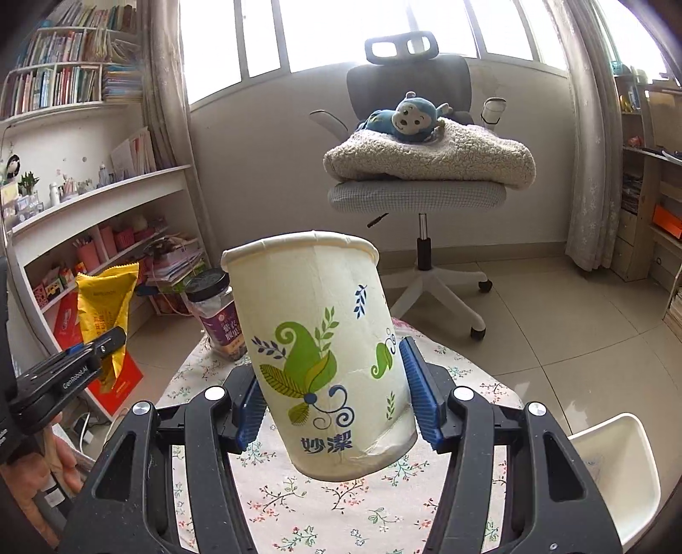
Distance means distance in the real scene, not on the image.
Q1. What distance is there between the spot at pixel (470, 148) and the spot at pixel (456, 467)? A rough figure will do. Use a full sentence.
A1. The distance separating the spot at pixel (470, 148) and the spot at pixel (456, 467) is roughly 62 cm.

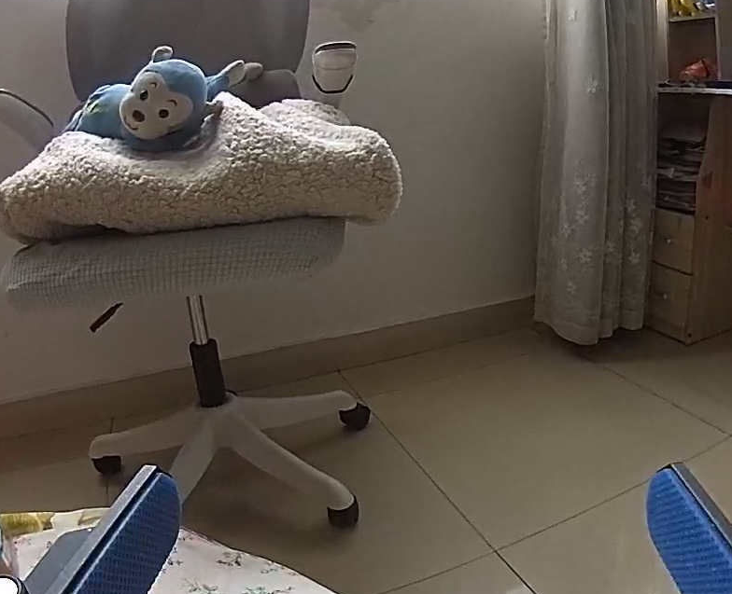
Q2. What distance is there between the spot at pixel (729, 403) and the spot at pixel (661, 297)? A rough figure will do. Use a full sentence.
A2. The distance separating the spot at pixel (729, 403) and the spot at pixel (661, 297) is roughly 44 cm.

